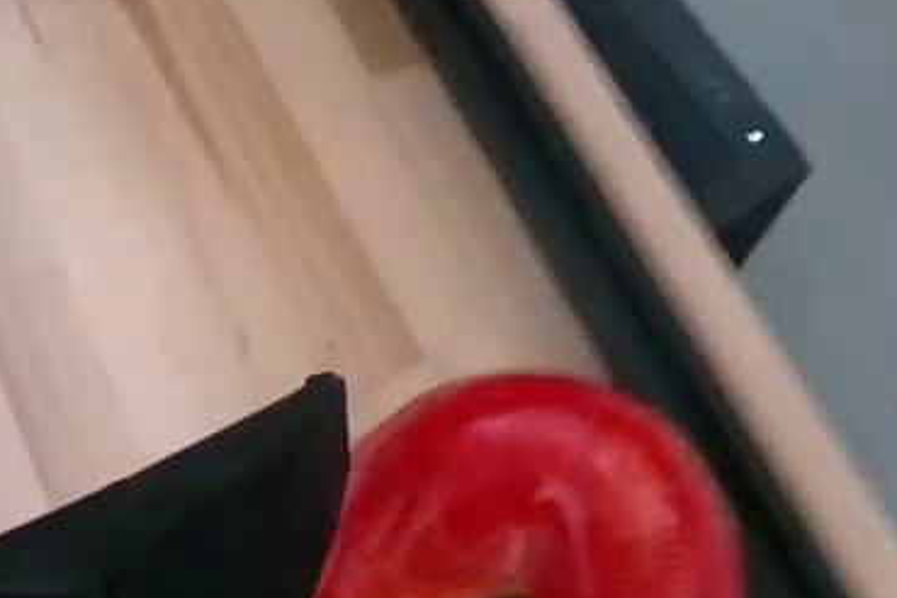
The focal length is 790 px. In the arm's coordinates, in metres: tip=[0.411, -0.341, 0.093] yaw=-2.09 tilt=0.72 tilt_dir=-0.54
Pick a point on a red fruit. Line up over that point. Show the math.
Red fruit: at (538, 511)
Spot straight below the gripper: (626, 433)
Offset right in the picture ≈ -0.015 m
Offset up in the picture ≈ -0.013 m
Picture right, in the arm's axes = (cos(yaw), sin(yaw)) = (cos(-2.09), sin(-2.09)) = (-0.496, -0.868)
Picture up, in the arm's axes = (-sin(yaw), cos(yaw)) = (0.868, -0.496)
Move = offset right × picture right + offset up × picture up = -0.015 × (-0.496, -0.868) + (-0.013) × (0.868, -0.496) = (-0.004, 0.019) m
Target = tip + move = (0.411, -0.341) + (-0.004, 0.019) = (0.407, -0.322) m
Length of the move = √((-0.004)² + 0.019²) = 0.019 m
Lined up before moving (within 0.02 m)? 0.019 < 0.02, so yes
